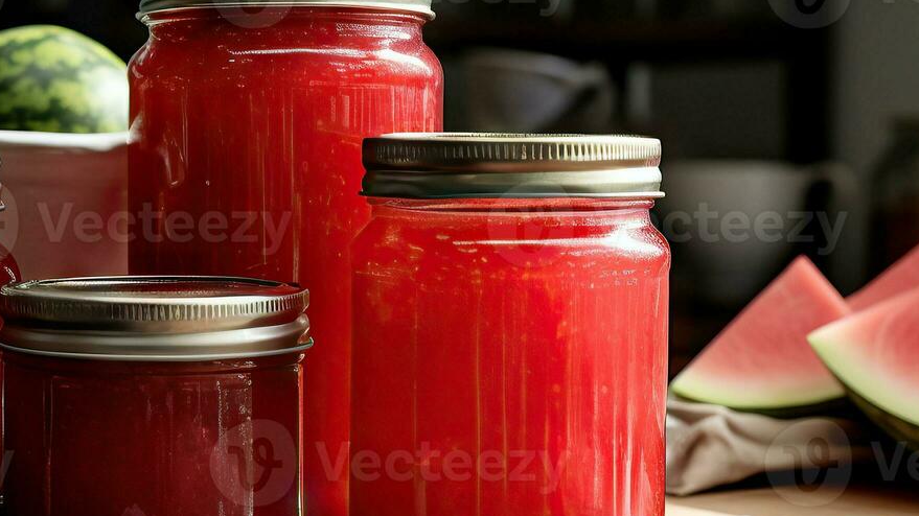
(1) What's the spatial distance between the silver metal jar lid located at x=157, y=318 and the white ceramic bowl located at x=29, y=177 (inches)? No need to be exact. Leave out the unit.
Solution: 6
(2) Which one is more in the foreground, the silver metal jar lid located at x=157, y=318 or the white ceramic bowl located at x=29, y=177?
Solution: silver metal jar lid
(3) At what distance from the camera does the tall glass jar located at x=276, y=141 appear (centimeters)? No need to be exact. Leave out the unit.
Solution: 68
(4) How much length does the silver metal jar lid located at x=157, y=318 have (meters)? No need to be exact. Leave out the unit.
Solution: 0.09
